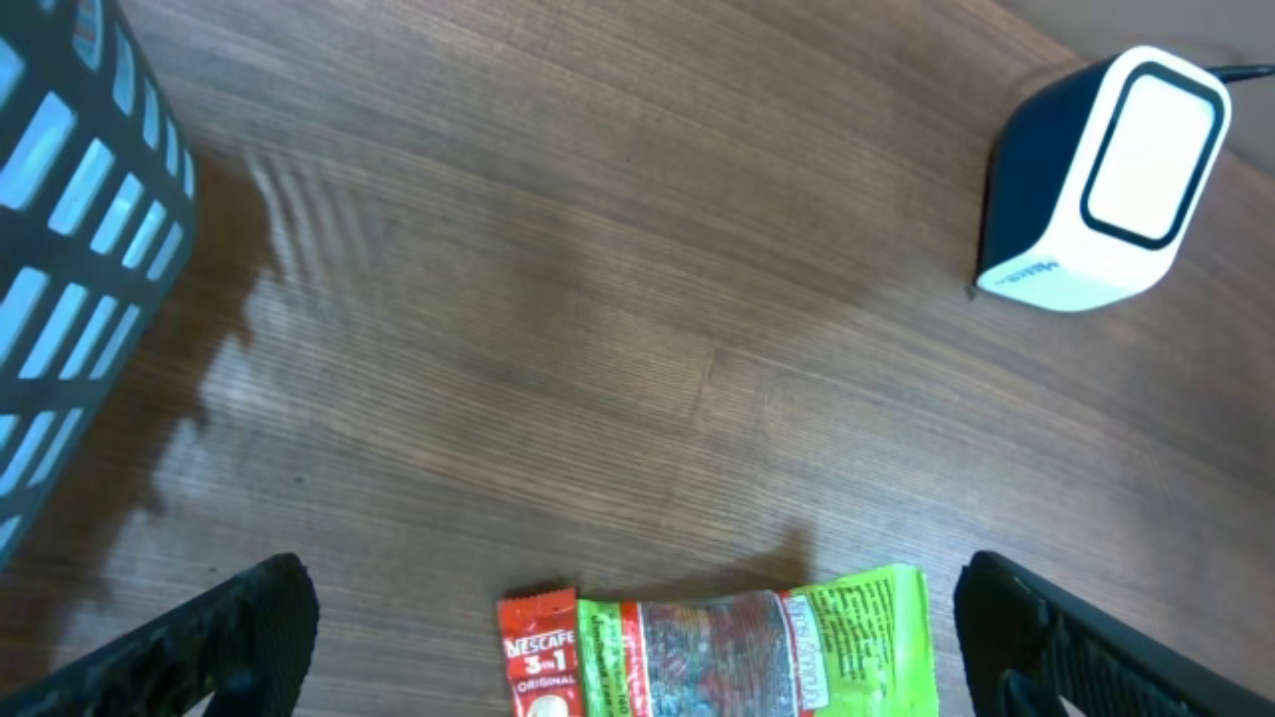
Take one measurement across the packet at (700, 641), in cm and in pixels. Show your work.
Actual size ~ 16.7 cm
Endpoints: (576, 641), (931, 641)
Size in pixels = 931 - 576 = 355 px
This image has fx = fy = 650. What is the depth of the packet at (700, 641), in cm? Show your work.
Distance = focal length * actual size / size in pixels = 650 * 16.7 / 355 = 30.6 cm
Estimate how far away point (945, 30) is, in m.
0.401
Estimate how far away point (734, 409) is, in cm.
33.1
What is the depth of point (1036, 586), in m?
0.080
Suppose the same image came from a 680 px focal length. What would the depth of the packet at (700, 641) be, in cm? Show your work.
Distance = focal length * actual size / size in pixels = 680 * 16.7 / 355 = 32.0 cm
